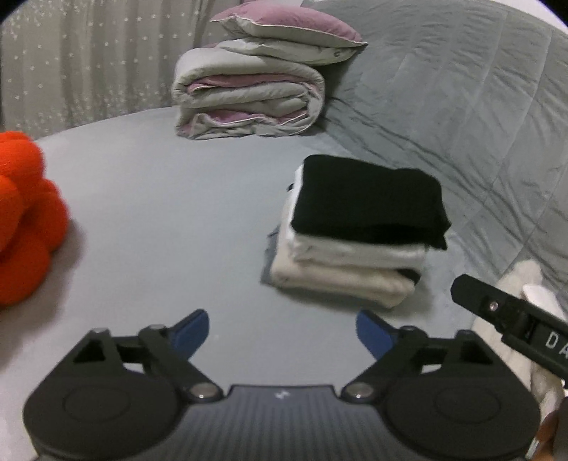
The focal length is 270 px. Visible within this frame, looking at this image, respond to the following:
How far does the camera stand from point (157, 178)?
0.571 m

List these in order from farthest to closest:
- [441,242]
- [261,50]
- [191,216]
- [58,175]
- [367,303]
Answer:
[261,50]
[58,175]
[191,216]
[367,303]
[441,242]

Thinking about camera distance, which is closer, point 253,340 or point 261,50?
point 253,340

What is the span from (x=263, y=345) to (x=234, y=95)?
733 mm

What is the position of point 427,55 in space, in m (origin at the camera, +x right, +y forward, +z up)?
(0.420, 0.525, 0.561)

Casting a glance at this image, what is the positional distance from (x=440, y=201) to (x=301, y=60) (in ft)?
2.403

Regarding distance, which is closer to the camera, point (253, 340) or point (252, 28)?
point (253, 340)

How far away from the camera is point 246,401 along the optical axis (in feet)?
0.180

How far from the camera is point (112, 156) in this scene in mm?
652

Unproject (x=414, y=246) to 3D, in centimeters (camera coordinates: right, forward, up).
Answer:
(15.1, 27.9, 0.3)

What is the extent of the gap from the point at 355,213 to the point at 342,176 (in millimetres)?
71

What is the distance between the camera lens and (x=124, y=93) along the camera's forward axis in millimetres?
1539

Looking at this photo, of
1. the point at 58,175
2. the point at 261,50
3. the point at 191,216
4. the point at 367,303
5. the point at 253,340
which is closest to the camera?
the point at 253,340

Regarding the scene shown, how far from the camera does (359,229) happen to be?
0.278 meters

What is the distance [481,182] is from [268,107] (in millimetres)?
679

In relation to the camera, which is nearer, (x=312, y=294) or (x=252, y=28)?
(x=312, y=294)

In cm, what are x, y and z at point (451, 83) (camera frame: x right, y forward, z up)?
(44.5, 49.2, 43.9)

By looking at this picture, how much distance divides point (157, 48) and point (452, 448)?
235.0cm

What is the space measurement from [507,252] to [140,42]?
241.7 cm

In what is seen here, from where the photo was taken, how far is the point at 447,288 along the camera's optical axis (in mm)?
406

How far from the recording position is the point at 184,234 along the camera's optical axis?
440 millimetres

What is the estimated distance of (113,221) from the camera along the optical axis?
44.4 centimetres

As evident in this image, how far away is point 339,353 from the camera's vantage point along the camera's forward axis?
1.032 feet
